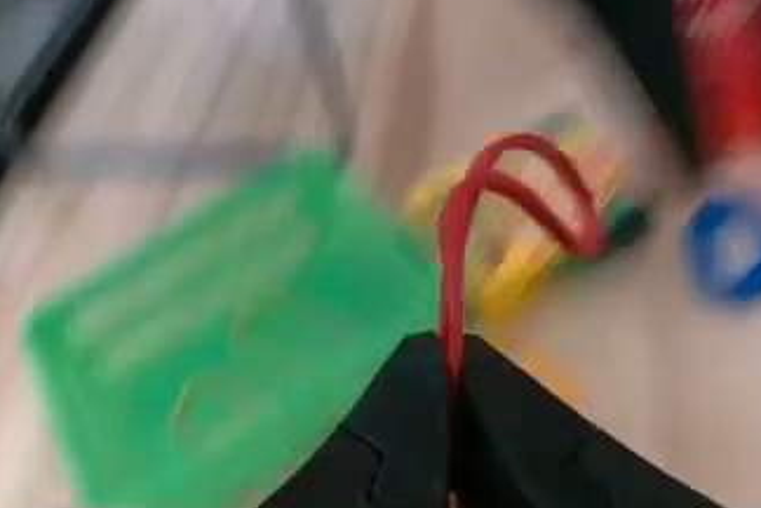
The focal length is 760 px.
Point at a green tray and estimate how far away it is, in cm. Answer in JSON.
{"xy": [236, 342], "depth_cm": 36.1}
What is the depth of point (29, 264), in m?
0.429
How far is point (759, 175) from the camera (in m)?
0.367
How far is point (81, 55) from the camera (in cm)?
56.5
